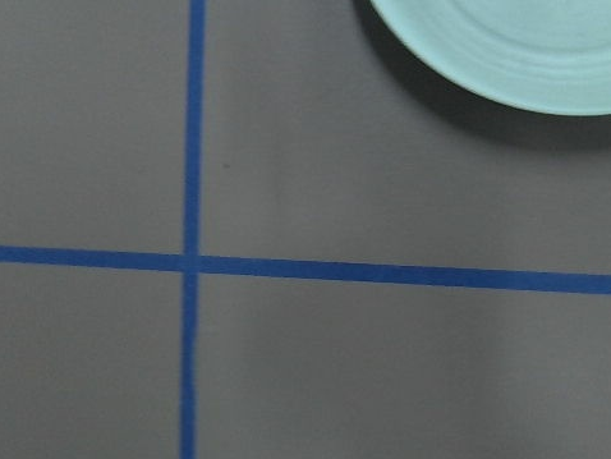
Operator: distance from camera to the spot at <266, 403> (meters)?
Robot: 0.345 meters
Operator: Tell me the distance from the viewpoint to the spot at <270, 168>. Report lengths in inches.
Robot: 13.5 inches
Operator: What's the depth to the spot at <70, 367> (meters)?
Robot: 0.370 meters
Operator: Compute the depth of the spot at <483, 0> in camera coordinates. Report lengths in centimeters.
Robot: 30.9 centimeters
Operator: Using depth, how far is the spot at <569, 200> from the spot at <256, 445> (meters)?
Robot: 0.222 meters
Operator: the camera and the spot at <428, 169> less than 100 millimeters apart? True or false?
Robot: false
